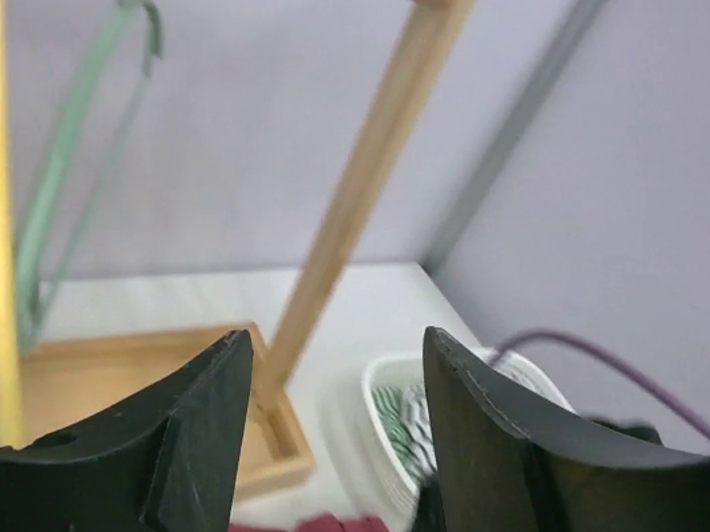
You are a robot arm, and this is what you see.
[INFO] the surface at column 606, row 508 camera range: 5.0 centimetres
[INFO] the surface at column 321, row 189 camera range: 89.2 centimetres
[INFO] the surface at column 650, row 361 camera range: 80.0 centimetres
